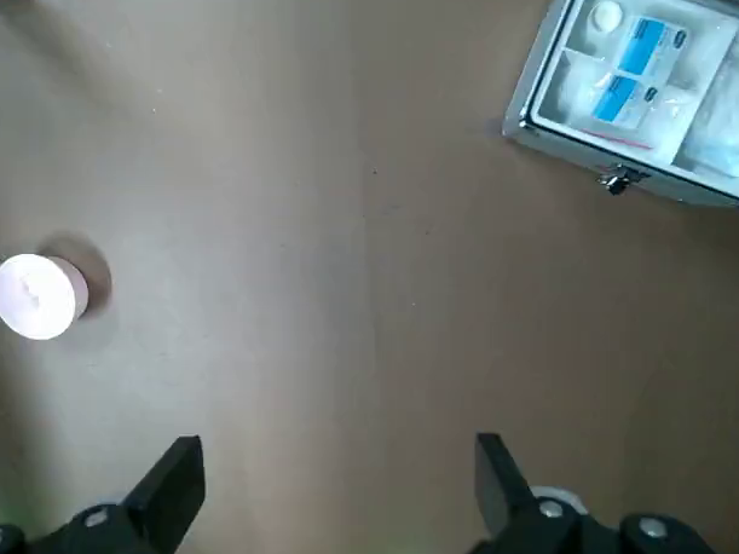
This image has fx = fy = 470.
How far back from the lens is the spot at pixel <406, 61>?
56.4cm
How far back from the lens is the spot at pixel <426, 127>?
57.8cm
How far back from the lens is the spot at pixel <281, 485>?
70.1cm
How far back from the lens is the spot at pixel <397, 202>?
60.0cm
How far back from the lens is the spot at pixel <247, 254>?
63.3cm
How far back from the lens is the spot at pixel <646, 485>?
64.5cm
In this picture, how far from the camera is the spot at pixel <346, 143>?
59.1cm
